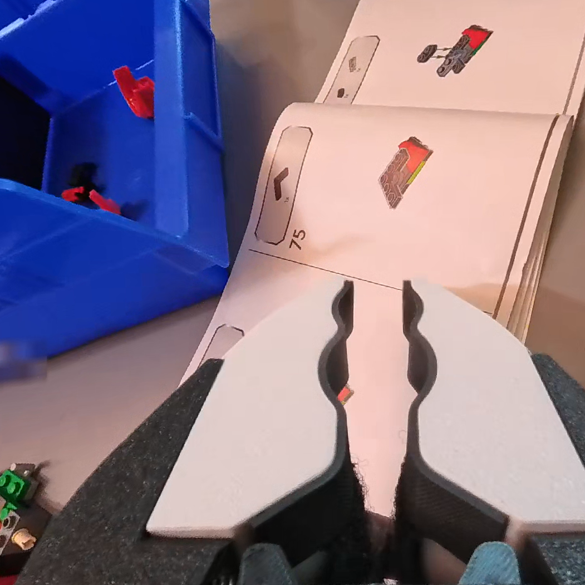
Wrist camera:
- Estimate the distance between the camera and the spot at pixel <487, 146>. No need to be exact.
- I'd say 0.17 meters.
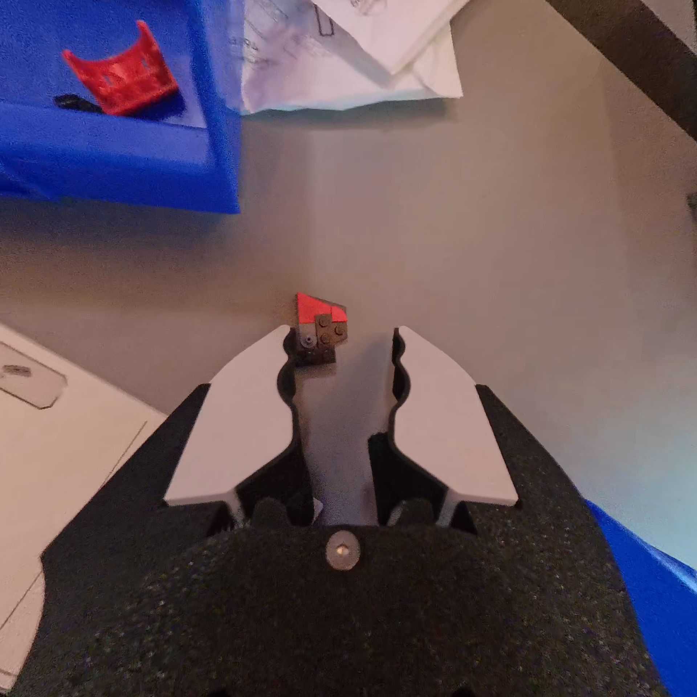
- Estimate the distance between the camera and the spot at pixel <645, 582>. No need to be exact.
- I'd say 0.09 meters.
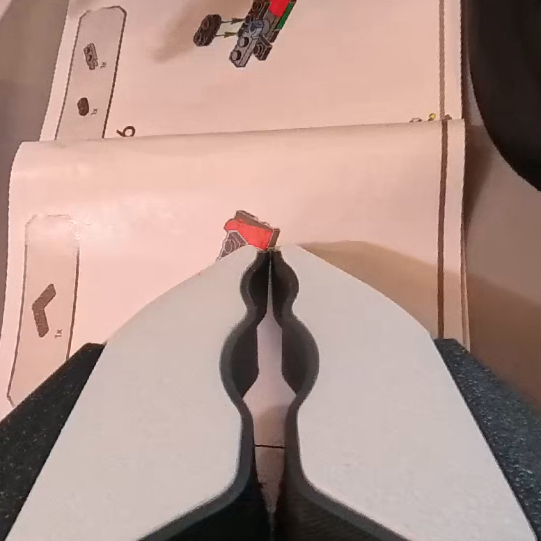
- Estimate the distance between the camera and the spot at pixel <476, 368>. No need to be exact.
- I'd say 0.09 meters.
